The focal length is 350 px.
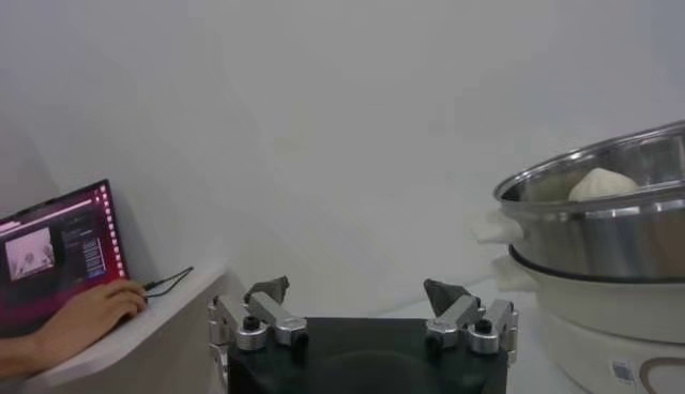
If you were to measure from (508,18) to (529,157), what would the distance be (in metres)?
0.26

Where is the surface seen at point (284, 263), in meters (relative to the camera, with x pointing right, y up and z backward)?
(-0.126, -0.137, -0.743)

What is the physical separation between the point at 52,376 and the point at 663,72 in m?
1.05

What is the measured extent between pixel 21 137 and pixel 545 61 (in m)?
1.09

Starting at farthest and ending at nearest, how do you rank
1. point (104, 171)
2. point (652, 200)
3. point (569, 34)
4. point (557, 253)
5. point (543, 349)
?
1. point (104, 171)
2. point (569, 34)
3. point (543, 349)
4. point (557, 253)
5. point (652, 200)

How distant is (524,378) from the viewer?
0.42 meters

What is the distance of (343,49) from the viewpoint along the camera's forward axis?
66.8cm

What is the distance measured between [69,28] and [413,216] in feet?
2.64

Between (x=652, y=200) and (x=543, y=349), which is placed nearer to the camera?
(x=652, y=200)

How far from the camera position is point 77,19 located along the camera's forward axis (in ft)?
2.34

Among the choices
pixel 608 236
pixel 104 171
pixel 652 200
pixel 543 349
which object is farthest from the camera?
pixel 104 171

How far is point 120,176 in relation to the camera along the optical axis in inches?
29.70

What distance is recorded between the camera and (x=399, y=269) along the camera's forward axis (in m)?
0.72

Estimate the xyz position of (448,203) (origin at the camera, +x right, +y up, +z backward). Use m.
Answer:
(0.207, -0.011, -0.693)

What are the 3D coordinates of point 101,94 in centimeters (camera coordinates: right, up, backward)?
(-51.0, 21.8, -73.2)

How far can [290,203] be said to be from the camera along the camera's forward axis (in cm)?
72.2

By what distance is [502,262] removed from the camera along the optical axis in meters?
0.42

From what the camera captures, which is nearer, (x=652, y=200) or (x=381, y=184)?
(x=652, y=200)

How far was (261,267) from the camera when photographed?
74.9 centimetres

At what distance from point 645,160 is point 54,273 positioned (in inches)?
41.51

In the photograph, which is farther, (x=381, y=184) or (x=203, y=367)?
(x=203, y=367)

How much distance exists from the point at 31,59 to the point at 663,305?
1089 millimetres

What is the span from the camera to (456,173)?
0.68 m
